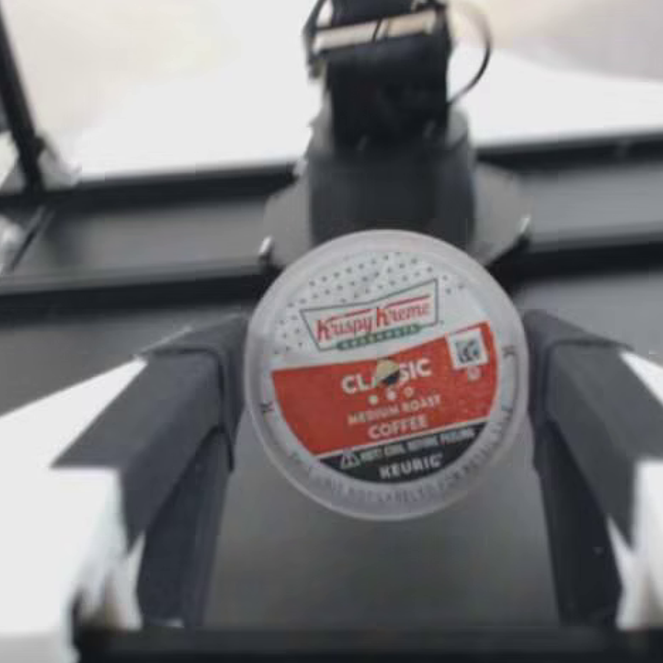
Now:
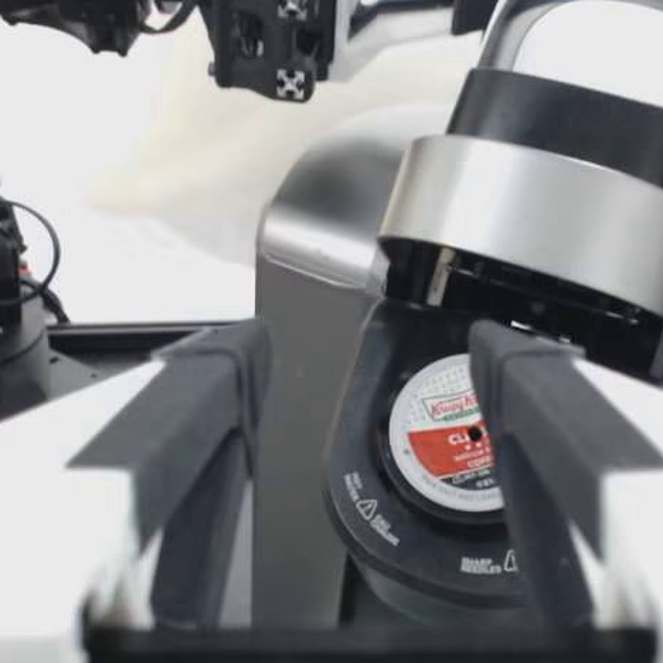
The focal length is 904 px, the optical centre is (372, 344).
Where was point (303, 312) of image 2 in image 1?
out of view
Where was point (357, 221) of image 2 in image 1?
out of view
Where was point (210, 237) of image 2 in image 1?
[594, 63]
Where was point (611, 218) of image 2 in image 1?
out of view
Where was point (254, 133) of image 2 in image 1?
out of view
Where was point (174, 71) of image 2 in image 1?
out of view
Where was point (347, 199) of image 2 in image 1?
out of view
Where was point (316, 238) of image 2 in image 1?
out of view
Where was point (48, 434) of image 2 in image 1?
on the gripper
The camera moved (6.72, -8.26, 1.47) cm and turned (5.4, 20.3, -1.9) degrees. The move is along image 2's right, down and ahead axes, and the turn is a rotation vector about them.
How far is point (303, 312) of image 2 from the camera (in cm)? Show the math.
Same point in image 1: out of view, so can't triangulate
Depth by eye: about 36.4 cm
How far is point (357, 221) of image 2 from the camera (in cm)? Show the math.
Same point in image 1: out of view, so can't triangulate
Depth by eye: about 35.8 cm
